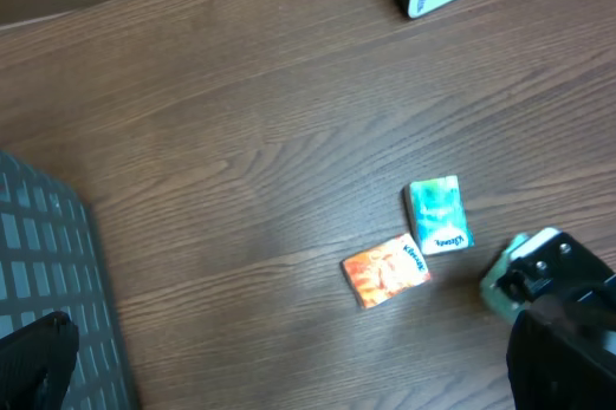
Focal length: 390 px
<question>Project the fingertip-to-teal packet @ (440, 230) vector onto the approach axis: how long is it?</question>
<answer>25.4 cm along the approach axis.</answer>
<question>How much do the fingers need to go left or right to get in line with the teal packet @ (440, 230)?</question>
<answer>Probably 15.8 cm to the right.</answer>
<question>Sideways adjustment for the grey basket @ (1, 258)?</question>
<answer>Looks like 18.5 cm to the left.</answer>
